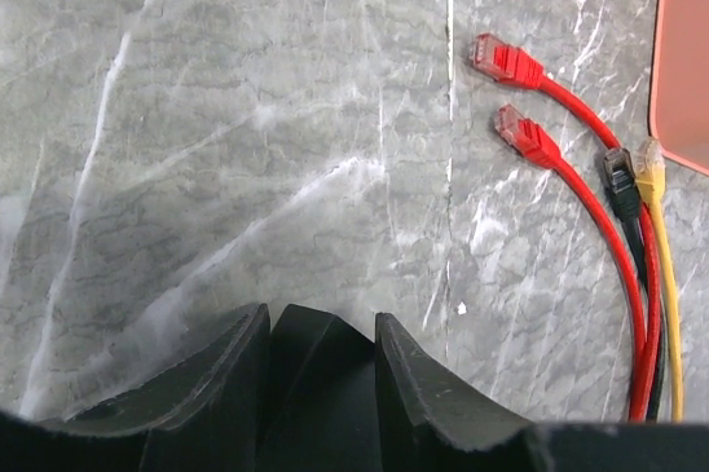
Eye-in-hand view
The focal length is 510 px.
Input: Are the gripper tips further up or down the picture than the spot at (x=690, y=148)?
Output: down
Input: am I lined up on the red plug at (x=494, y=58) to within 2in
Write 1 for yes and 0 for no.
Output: 0
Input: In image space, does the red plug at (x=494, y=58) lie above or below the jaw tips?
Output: above
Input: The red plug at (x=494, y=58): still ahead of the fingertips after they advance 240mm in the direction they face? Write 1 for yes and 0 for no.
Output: 0
